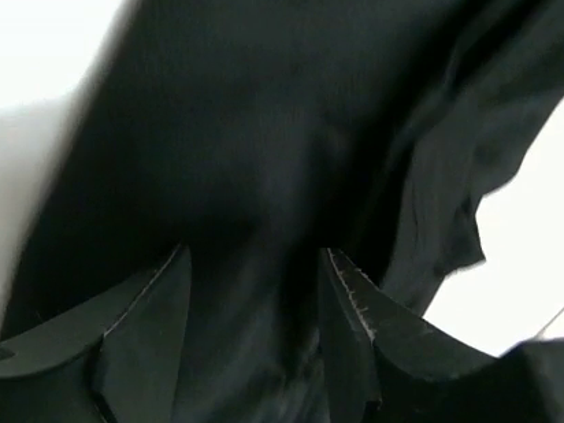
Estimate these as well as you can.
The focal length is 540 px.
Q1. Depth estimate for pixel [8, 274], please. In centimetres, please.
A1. I'd say 12 centimetres.

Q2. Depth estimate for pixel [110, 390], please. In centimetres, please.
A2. I'd say 9 centimetres.

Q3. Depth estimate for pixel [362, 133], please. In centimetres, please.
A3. I'd say 18 centimetres.

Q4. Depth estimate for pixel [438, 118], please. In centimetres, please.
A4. I'd say 20 centimetres.

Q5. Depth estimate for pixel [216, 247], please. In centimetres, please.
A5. I'd say 16 centimetres.

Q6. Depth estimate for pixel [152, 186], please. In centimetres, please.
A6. I'd say 13 centimetres.

